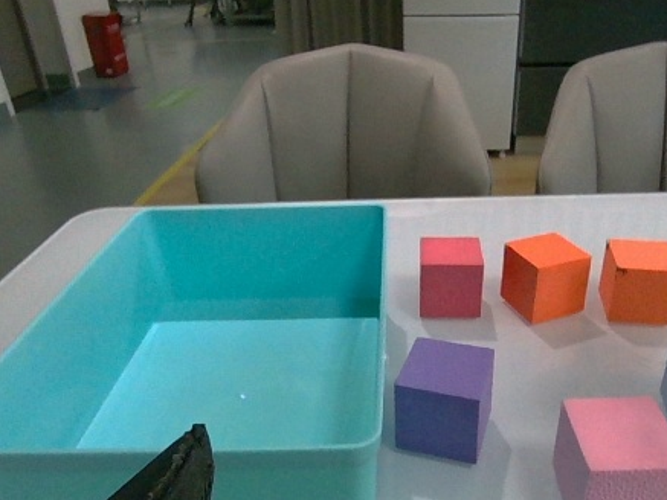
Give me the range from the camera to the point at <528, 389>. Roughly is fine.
The camera is 48cm from the point at <528, 389>.
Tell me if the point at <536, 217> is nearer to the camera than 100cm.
Yep.
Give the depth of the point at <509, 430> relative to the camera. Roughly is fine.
44cm or so.
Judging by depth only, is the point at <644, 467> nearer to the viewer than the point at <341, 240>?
Yep.
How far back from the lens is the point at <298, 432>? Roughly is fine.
46cm from the camera.
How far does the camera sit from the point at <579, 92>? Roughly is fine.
Roughly 100cm.
